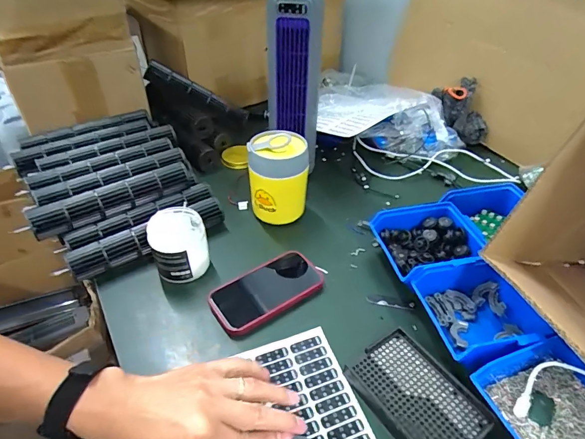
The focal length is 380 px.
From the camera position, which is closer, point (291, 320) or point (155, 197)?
point (291, 320)

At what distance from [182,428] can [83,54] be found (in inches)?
26.55

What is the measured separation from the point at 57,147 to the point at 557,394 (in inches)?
31.10

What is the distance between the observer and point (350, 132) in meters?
0.733

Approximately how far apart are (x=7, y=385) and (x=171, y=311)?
0.674ft

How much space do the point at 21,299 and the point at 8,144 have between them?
18.52 inches

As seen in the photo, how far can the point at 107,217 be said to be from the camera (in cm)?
58.9

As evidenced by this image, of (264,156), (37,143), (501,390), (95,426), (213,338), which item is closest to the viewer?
(95,426)

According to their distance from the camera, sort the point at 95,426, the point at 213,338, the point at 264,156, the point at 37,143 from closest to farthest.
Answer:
the point at 95,426 → the point at 213,338 → the point at 264,156 → the point at 37,143

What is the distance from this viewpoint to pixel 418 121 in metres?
0.758

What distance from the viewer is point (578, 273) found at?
51.2 centimetres

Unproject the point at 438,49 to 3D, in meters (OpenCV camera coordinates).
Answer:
(0.368, -0.429, 0.972)

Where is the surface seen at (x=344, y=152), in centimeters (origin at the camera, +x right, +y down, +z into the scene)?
(11.1, -14.2, 81.1)

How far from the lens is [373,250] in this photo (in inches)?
23.84

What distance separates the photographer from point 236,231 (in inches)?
26.00

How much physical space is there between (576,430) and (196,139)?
711 mm

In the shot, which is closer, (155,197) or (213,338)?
(213,338)

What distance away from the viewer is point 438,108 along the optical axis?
763mm

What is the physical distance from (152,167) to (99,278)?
20.0cm

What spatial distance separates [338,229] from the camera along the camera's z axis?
2.103 feet

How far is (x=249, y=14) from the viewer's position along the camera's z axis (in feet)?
3.003

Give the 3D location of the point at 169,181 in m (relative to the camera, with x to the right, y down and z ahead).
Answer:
(-0.200, -0.062, 0.625)

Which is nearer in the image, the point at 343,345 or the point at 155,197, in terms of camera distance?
the point at 343,345
